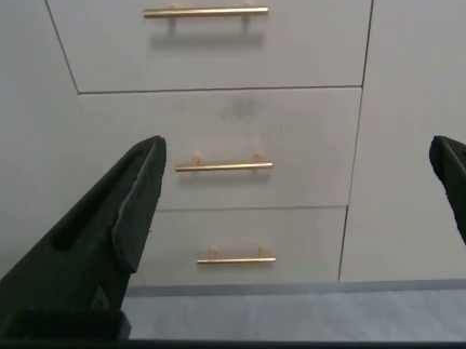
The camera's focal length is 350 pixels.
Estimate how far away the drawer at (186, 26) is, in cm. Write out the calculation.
Actual span ≈ 41.7 cm
Opposite edges: (56, 26), (368, 26)
Apparent span = 368 − 56 = 312 px
Distance = focal length × actual span ÷ apparent span = 350 × 41.7 ÷ 312 = 46.8 cm
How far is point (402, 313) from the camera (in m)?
0.751
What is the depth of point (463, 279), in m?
0.800
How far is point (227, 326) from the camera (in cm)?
74.2
